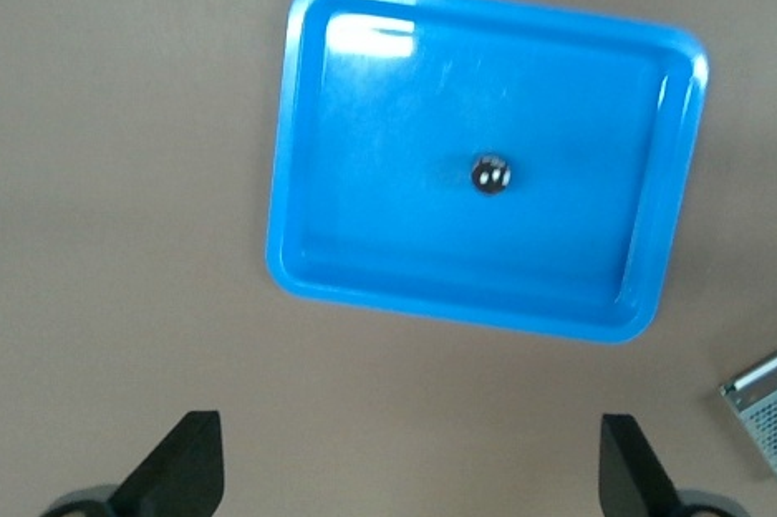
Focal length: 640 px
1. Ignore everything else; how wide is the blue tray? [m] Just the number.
0.330
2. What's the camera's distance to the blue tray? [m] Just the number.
0.546
